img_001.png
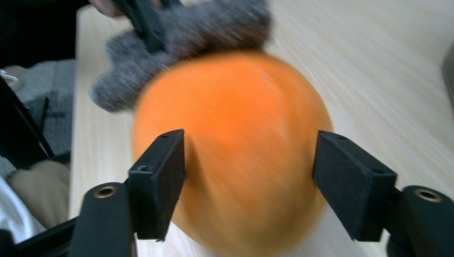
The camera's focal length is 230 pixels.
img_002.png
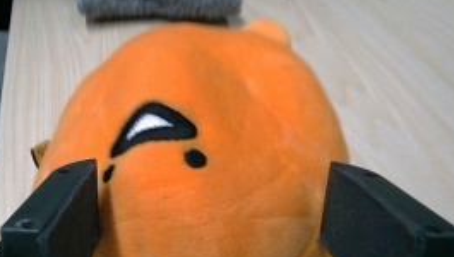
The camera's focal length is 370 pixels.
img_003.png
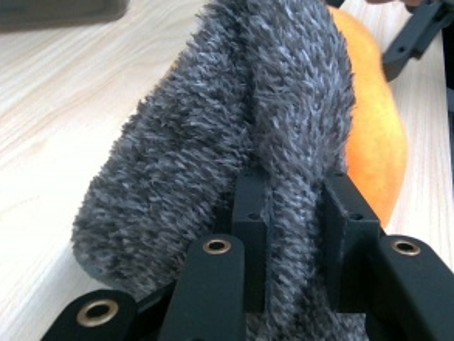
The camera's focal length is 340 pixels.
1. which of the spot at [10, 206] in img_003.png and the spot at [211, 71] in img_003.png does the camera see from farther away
the spot at [10, 206] in img_003.png
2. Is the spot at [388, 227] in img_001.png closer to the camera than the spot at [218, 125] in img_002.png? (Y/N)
Y
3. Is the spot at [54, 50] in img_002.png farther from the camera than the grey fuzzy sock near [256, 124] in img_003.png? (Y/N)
Y
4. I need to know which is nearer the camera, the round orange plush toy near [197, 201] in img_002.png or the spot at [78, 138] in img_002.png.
the round orange plush toy near [197, 201] in img_002.png
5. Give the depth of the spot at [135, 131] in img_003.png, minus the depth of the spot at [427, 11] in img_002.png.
-263 millimeters
